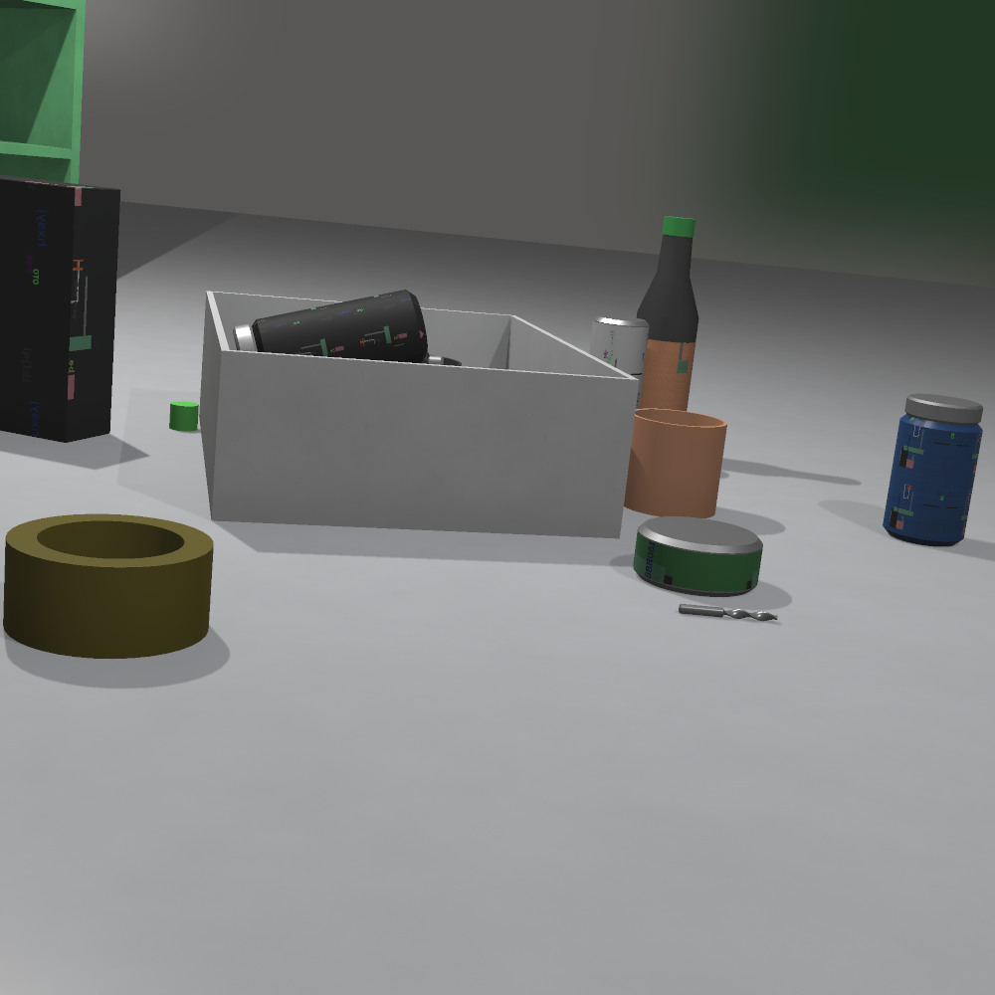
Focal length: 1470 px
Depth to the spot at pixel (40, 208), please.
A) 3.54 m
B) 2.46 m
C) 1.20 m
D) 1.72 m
C
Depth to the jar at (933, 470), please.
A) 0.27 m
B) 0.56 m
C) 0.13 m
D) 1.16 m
D
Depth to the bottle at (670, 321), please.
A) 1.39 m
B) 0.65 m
A
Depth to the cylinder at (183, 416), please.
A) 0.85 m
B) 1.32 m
B
